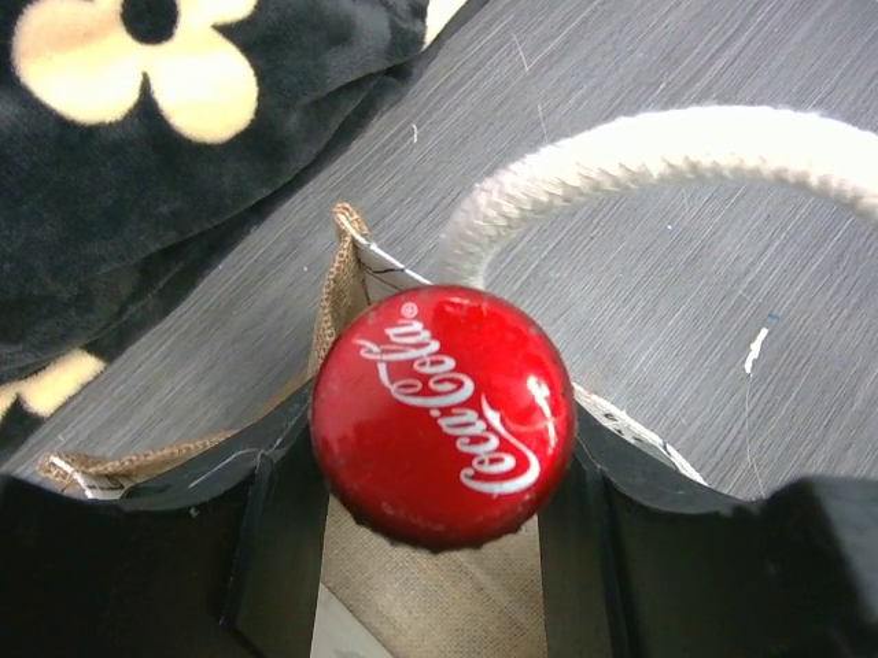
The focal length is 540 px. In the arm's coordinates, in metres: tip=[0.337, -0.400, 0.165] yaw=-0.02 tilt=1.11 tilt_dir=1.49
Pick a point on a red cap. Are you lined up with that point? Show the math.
Red cap: at (443, 407)
Spot straight below the gripper: (431, 392)
Offset right in the image ≈ -0.005 m (measured in the arm's xy plane; from this camera angle, the point appears right of the landing spot)
Offset up in the image ≈ -0.010 m
Image right, in the arm's axes = (cos(yaw), sin(yaw)) = (cos(-0.02), sin(-0.02)) = (1.000, -0.020)
Image up, in the arm's axes = (-sin(yaw), cos(yaw)) = (0.020, 1.000)
Move = offset right * image right + offset up * image up = -0.005 * (1.000, -0.020) + (-0.010) * (0.020, 1.000) = (-0.005, -0.010) m
Target = tip + move = (0.337, -0.400) + (-0.005, -0.010) = (0.332, -0.410) m
Length of the move = sqrt((-0.005)^2 + (-0.010)^2) = 0.011 m
Lined up (within 0.02 m)? 0.011 < 0.02, so yes
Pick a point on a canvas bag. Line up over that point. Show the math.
Canvas bag: at (464, 602)
Spot straight below the gripper: (431, 392)
Offset right in the image ≈ 0.035 m
Offset up in the image ≈ -0.092 m
Image right, in the arm's axes = (cos(yaw), sin(yaw)) = (cos(-0.02), sin(-0.02)) = (1.000, -0.020)
Image up, in the arm's axes = (-sin(yaw), cos(yaw)) = (0.020, 1.000)
Move = offset right * image right + offset up * image up = 0.035 * (1.000, -0.020) + (-0.092) * (0.020, 1.000) = (0.033, -0.093) m
Target = tip + move = (0.337, -0.400) + (0.033, -0.093) = (0.370, -0.493) m
Length of the move = sqrt(0.033^2 + (-0.093)^2) = 0.099 m
Already lined up (within 0.02 m)? 0.099 >= 0.02, so no
